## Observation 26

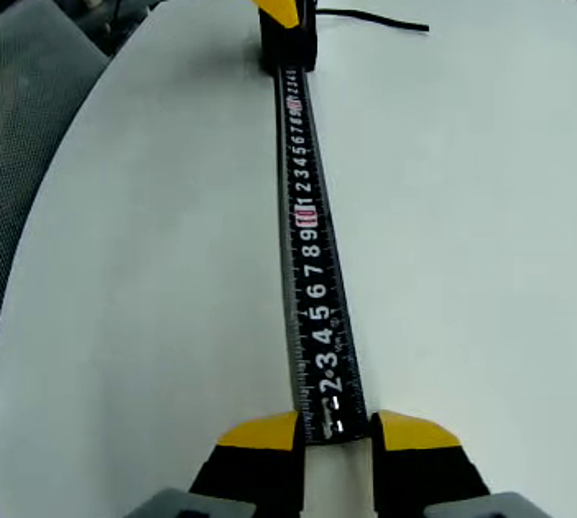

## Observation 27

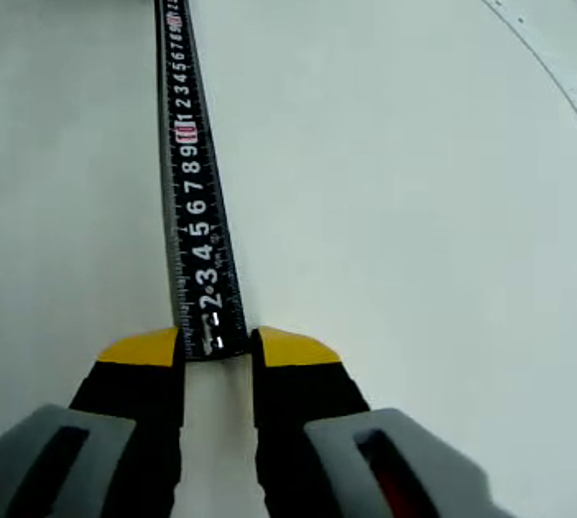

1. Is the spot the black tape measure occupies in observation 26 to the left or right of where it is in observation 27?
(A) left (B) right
B
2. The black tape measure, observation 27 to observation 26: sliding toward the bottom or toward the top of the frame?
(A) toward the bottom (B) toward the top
A
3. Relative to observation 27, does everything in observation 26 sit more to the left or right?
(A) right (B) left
A
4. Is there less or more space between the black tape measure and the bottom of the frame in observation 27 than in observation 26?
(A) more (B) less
A
